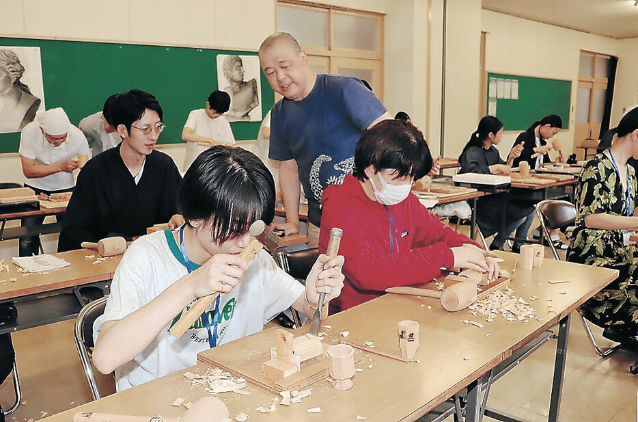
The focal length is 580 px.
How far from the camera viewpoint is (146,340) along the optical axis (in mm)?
1224

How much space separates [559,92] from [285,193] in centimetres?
1071

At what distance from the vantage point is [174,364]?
4.96 ft

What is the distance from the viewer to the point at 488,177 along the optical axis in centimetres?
493

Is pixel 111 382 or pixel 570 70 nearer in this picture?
pixel 111 382

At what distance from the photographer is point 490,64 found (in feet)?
32.9

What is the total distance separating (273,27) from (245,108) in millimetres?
1030

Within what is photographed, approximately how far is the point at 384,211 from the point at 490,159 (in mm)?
3954

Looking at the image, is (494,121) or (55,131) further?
(494,121)

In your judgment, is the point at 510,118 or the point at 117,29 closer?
the point at 117,29

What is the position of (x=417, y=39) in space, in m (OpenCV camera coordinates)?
(1.37, -2.37, 8.01)

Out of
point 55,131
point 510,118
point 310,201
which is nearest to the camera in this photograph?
point 310,201

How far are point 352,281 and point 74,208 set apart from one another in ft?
5.23

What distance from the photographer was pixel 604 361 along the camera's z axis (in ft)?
10.5

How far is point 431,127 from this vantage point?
8391 millimetres

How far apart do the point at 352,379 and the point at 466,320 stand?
1.73ft

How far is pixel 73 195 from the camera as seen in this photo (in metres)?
2.88

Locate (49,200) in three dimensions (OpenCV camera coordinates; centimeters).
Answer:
(-192, -8, 412)

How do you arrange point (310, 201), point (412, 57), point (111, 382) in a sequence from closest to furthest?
point (111, 382), point (310, 201), point (412, 57)

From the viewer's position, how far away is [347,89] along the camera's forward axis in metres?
2.59

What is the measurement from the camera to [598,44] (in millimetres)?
13117

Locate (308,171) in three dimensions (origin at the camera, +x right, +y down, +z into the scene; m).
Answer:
(-0.05, -0.19, 2.76)

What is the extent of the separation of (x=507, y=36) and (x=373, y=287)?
9.60m
